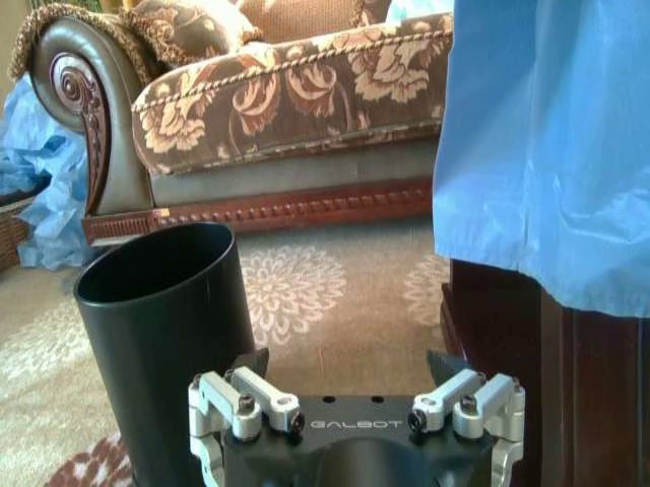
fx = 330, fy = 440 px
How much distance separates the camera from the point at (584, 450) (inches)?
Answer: 10.8 inches
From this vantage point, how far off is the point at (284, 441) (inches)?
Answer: 5.2 inches
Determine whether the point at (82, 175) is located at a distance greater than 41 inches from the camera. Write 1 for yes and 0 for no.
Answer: 1
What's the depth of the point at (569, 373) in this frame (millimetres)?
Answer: 268 millimetres
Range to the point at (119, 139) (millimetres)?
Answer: 1006 millimetres
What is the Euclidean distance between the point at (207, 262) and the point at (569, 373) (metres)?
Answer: 0.524 metres
